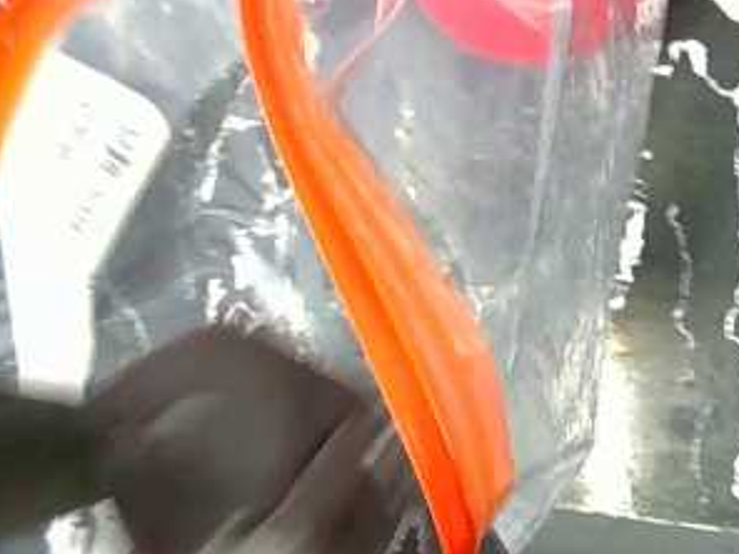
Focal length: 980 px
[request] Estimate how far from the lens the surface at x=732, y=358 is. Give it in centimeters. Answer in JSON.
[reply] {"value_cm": 31.3}
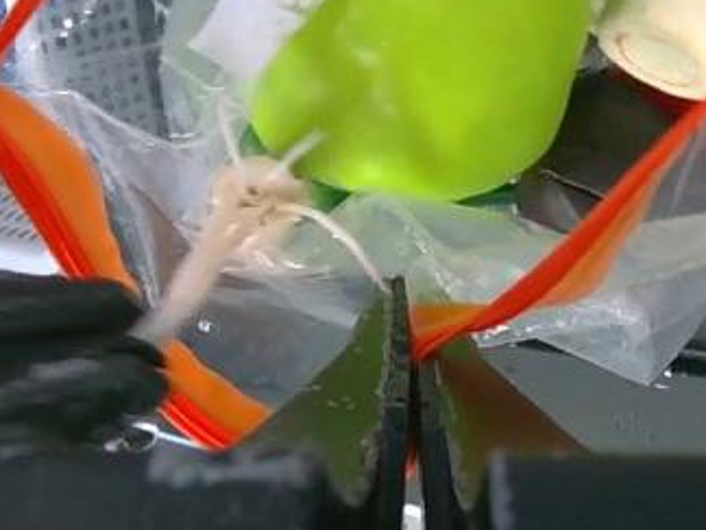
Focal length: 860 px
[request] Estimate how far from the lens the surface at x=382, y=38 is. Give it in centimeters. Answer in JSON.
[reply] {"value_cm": 14.9}
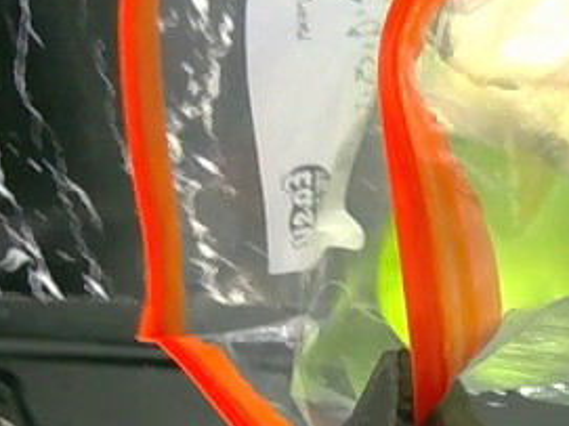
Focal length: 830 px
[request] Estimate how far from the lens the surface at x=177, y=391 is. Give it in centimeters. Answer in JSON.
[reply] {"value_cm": 49.5}
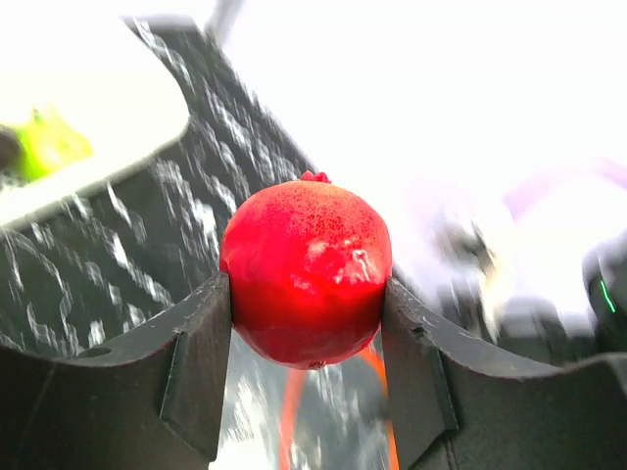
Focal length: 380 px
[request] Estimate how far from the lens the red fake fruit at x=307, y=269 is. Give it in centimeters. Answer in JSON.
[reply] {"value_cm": 12.5}
